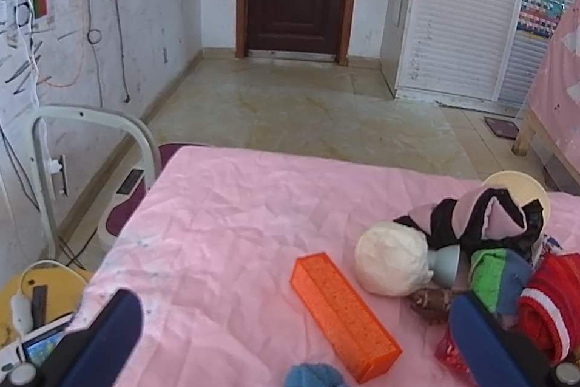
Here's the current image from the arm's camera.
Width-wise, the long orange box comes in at 3.1cm.
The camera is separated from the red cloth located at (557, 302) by 19.1cm.
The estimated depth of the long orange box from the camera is 19.5cm.
